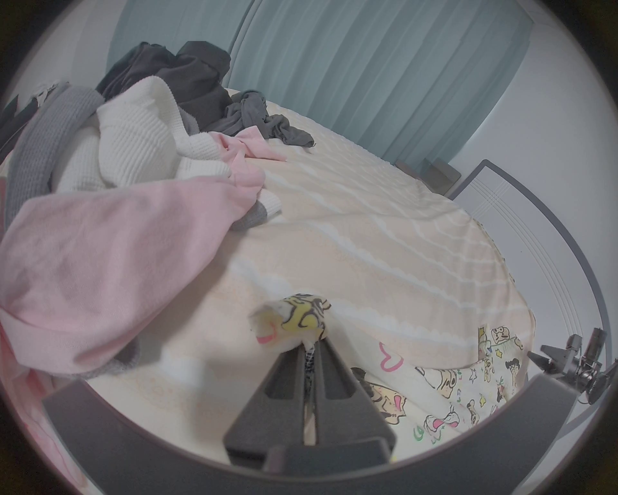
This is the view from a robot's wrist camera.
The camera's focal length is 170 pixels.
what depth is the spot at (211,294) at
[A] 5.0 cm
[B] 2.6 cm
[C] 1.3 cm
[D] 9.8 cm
D

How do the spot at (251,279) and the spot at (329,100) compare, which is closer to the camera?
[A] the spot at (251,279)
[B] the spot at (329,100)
A

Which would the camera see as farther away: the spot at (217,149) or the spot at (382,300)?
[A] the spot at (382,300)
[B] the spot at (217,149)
A

